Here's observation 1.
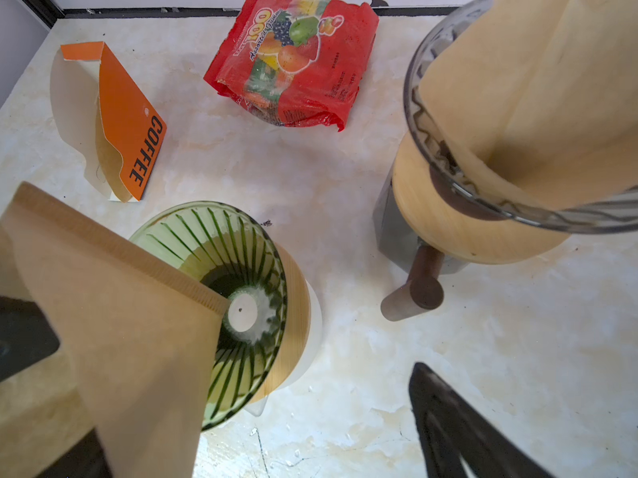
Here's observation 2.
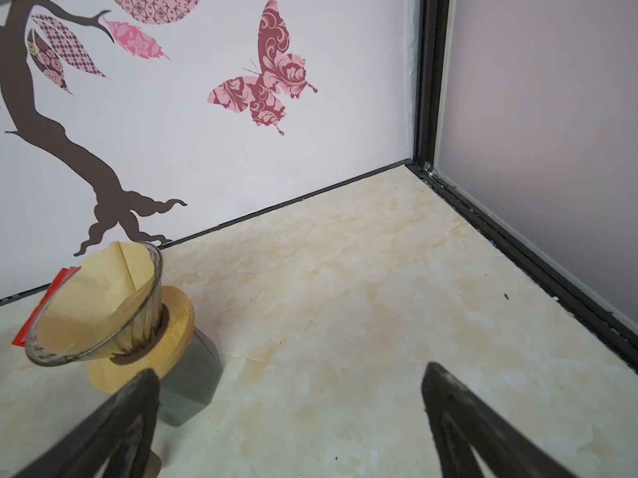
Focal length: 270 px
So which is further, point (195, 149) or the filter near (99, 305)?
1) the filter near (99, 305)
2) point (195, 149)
2
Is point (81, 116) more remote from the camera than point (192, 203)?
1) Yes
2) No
2
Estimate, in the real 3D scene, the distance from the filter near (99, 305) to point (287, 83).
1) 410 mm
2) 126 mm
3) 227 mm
1
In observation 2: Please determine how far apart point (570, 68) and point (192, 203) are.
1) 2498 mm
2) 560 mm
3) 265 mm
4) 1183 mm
2
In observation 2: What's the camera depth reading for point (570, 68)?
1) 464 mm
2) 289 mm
2
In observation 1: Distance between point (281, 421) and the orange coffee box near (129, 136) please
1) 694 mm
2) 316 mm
2
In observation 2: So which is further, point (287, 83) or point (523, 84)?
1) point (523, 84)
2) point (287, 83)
2
